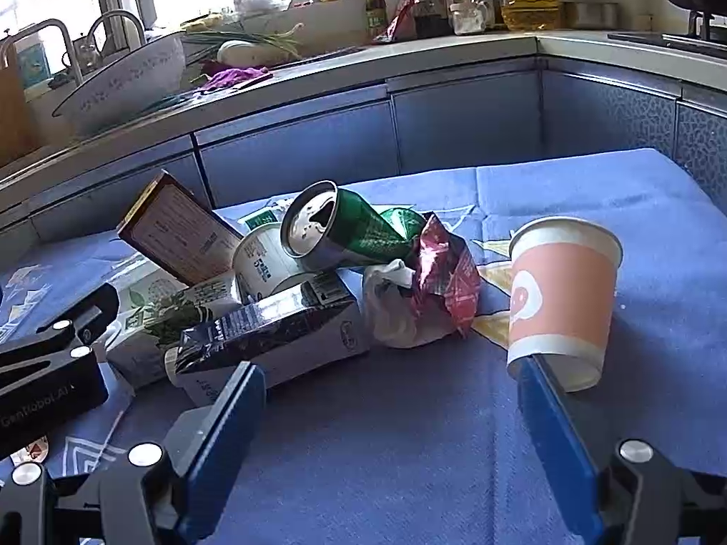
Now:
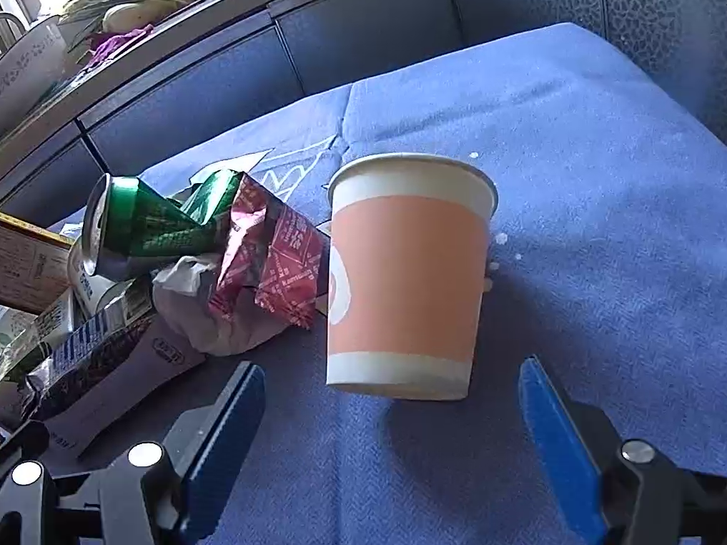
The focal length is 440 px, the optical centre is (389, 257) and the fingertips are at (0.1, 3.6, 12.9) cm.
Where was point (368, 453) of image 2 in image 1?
[520, 423]
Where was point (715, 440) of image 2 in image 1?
out of view
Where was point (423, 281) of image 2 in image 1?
[585, 298]
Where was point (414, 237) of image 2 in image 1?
[584, 273]
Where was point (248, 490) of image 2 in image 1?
[417, 448]
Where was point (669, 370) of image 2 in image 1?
[718, 386]
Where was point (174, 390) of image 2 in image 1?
[330, 371]
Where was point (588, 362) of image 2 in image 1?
[668, 377]
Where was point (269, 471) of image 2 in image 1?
[436, 435]
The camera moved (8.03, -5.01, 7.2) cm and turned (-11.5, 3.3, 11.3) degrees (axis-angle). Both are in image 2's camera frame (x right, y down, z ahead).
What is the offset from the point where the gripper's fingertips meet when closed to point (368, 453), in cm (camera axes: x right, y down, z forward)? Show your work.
Same point in image 1: (520, 423)
Lens distortion: noticeable, but triangulation still works here
Without the rotation = (520, 423) rotated by (11.5, -3.3, -11.3) degrees = (507, 303)
Shift in y = 303 - 453 = -150 px
Pixels from centre = 303 - 257 = 46 px
Depth = (focal length * move down - pixels from centre * move ahead) / shift = (440 * (-5.01) - 46 * 7.2) / (-150) = (-2204.4 - 331.2) / (-150) = -2535.6 / (-150) = 16.9 cm
Right of the camera ~ -0.9 cm
Down from the camera ~ 8.1 cm
Offset = (right, down, depth) - fingertips = (-0.9, 8.1, 16.9) - (0.1, 3.6, 12.9) = (-1.0, 4.5, 4.0) cm
Between the fingers? no
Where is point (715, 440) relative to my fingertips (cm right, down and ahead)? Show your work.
Same point in image 1: out of view, so can't triangulate
Estimated depth ~ 12.3 cm
Right of the camera ~ 12.4 cm
Down from the camera ~ 7.0 cm
Offset = (right, down, depth) - fingertips = (12.4, 7.0, 12.3) - (0.1, 3.6, 12.9) = (12.3, 3.4, -0.6) cm
Between the fingers? no
